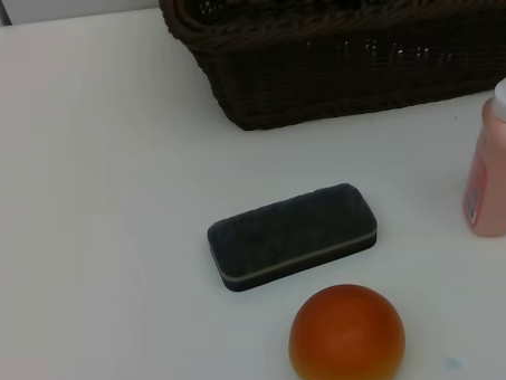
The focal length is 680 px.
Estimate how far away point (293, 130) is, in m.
0.55
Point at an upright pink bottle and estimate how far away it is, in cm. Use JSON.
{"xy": [502, 157], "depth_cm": 41.8}
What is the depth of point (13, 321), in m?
0.43
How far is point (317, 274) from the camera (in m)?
0.46
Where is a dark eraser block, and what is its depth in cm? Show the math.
Position in the image: (292, 235)
Edge pixels: (215, 261), (369, 209)
Span in pixels = sqrt((369 - 215)**2 + (261 - 209)**2) = 163 px
Real span ~ 11.3 cm
Depth = focal length * real span / span in pixels = 680 * 11.3 / 163 = 47.1 cm
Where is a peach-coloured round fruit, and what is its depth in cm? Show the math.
Position in the image: (347, 341)
Edge pixels: (289, 335), (405, 350)
Span in pixels = sqrt((405 - 289)**2 + (350 - 335)**2) = 117 px
Real span ~ 6.8 cm
Depth = focal length * real span / span in pixels = 680 * 6.8 / 117 = 39.5 cm
